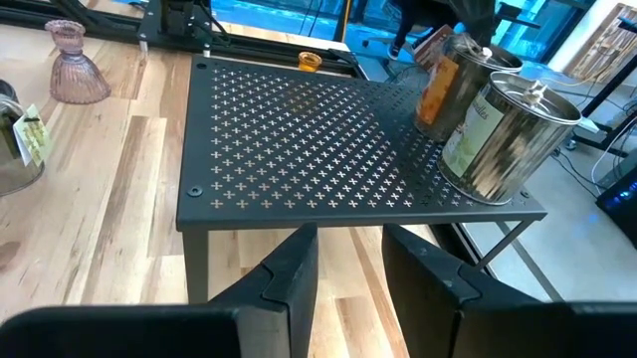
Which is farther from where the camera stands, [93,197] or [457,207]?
[93,197]

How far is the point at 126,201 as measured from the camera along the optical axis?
34.8 centimetres

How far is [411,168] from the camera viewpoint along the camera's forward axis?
29.5 centimetres

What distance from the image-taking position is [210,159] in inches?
9.21

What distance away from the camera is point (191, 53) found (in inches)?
24.36

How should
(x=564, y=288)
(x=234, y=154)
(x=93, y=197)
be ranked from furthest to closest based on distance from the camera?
1. (x=564, y=288)
2. (x=93, y=197)
3. (x=234, y=154)

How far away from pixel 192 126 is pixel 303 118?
100 mm

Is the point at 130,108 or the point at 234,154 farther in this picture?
the point at 130,108

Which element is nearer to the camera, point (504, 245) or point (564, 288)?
point (504, 245)

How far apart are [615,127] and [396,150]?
143.24 inches

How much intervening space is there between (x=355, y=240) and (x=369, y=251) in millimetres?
21

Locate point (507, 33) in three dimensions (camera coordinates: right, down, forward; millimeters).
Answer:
(2178, -1752, 3806)

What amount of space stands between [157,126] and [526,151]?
439 millimetres

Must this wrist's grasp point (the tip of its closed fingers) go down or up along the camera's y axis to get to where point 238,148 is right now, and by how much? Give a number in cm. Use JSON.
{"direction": "up", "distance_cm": 4.3}

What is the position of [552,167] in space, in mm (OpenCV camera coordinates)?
(1858, -103, 2598)

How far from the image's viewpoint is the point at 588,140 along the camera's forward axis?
112.45 inches

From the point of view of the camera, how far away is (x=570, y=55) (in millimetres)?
3898

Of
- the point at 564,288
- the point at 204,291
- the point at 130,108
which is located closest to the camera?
the point at 204,291

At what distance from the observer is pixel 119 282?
0.286 meters

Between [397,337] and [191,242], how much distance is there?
0.740 feet

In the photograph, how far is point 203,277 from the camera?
250 millimetres

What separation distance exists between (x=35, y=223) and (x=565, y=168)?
3264 millimetres

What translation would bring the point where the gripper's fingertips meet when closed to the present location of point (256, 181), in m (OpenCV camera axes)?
(-0.059, -0.018, 0.121)

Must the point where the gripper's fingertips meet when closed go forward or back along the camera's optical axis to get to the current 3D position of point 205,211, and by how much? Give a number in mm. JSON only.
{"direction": "forward", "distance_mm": 92}

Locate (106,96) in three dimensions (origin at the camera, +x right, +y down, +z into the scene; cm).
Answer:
(-31.4, -12.0, 46.1)

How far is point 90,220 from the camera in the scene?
1.052ft

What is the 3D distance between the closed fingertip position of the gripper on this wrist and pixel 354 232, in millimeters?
303
